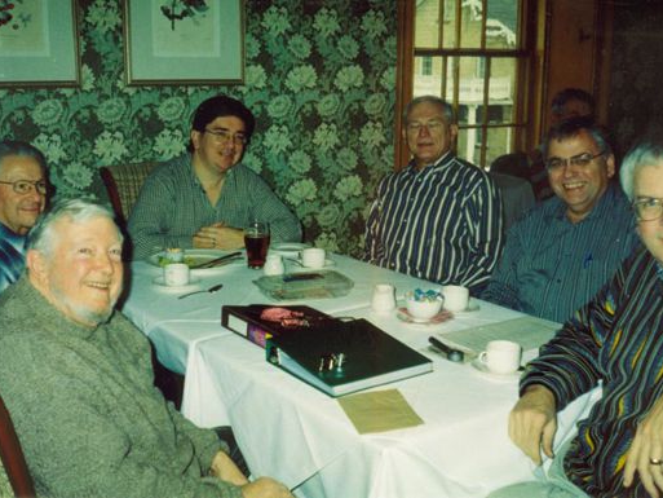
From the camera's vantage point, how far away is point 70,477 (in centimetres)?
117

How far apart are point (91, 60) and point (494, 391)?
104 inches

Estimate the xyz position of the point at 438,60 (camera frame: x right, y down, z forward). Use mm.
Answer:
(645, -1134, 4352)

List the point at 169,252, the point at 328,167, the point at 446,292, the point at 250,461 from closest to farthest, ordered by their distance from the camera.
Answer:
the point at 250,461 < the point at 446,292 < the point at 169,252 < the point at 328,167

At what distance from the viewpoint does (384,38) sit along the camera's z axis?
4.15 metres

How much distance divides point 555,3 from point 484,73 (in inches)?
25.3

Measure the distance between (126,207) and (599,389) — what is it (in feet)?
7.72

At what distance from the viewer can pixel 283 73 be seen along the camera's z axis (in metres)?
3.88

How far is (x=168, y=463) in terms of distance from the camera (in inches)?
55.0

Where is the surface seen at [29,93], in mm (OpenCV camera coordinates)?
(-1344, -689, 3240)

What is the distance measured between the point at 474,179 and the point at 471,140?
1861mm

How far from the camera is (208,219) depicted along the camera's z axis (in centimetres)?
307

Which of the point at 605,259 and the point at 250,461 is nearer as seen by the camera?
the point at 250,461

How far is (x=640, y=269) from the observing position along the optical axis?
1538 millimetres

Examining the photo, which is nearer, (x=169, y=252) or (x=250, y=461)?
(x=250, y=461)

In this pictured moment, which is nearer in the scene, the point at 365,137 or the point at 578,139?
the point at 578,139

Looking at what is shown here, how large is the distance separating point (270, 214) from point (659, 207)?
196 cm

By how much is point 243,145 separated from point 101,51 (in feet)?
2.78

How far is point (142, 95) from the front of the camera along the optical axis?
3.51m

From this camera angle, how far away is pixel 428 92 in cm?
437

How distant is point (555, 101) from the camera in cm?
395

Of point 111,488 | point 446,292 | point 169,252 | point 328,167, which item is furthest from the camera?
point 328,167

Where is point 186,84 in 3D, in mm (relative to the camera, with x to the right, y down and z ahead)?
(-718, -814, 3608)
